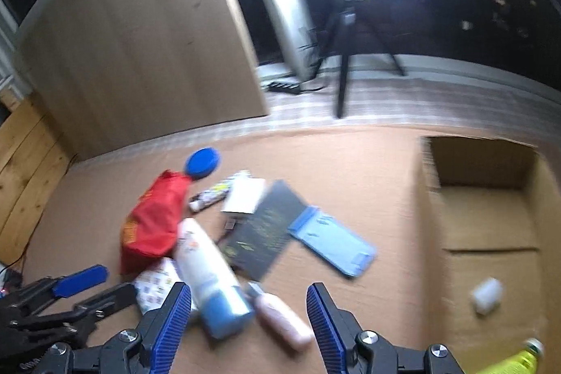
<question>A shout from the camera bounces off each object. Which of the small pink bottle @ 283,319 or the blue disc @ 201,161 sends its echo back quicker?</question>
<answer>the small pink bottle</answer>
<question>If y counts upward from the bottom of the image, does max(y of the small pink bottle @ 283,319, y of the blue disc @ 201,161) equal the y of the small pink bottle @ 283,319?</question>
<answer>no</answer>
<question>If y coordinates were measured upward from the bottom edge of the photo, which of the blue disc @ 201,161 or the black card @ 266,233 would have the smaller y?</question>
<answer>the black card</answer>
